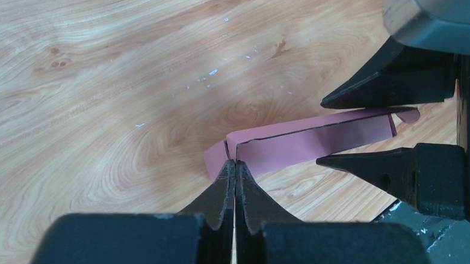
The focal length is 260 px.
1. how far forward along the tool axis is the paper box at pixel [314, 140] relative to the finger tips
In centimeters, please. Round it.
About 2 centimeters.
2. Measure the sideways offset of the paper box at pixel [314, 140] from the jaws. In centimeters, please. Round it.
5 centimeters to the right.
